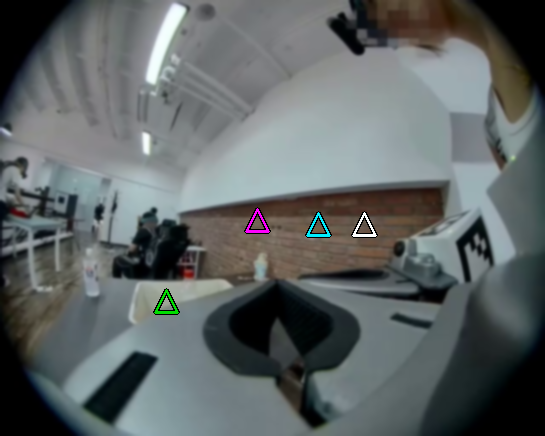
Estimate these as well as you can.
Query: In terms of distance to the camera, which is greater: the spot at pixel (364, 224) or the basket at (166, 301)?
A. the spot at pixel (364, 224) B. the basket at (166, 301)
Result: A
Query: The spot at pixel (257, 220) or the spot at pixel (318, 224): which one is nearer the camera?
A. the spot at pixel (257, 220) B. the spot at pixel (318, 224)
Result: B
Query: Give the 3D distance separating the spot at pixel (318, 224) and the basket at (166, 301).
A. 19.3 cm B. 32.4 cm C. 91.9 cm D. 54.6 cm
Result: C
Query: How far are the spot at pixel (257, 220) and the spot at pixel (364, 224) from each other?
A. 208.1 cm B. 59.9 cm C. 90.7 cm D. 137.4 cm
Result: C
